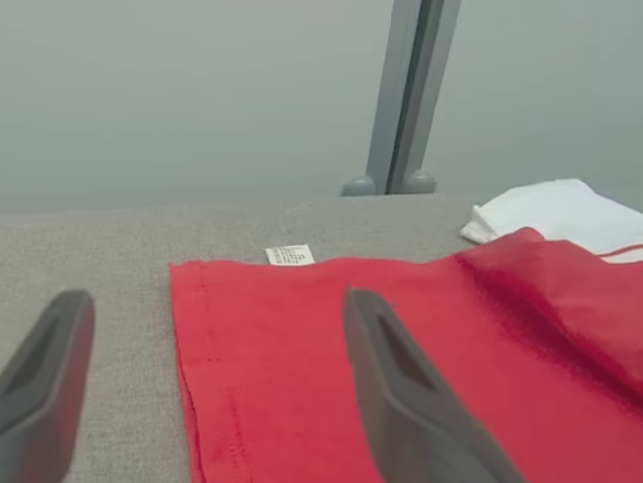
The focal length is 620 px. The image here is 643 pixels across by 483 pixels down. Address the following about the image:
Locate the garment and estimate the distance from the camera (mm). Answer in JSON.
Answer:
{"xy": [560, 416], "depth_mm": 264}

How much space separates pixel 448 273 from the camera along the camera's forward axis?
344mm

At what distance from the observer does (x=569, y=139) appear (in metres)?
0.80

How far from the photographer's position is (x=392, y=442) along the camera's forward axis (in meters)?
0.08

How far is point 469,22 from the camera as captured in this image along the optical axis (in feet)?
2.27

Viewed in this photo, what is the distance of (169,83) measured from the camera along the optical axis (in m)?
0.64

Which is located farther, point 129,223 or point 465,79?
point 465,79

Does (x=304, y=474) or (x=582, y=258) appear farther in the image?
(x=582, y=258)

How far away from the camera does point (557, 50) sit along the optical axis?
72.9 centimetres

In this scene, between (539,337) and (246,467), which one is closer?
(246,467)

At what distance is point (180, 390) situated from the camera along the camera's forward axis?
254 millimetres

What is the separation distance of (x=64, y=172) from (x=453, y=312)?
0.50 metres

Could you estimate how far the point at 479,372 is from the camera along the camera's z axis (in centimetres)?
28.1

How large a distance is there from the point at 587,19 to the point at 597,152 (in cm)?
17.0

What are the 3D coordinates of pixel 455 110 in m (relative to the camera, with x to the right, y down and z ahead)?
(0.150, -0.149, 0.744)

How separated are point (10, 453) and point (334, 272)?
26.7 centimetres

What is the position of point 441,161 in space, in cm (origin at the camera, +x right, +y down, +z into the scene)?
(14.0, -9.5, 77.6)
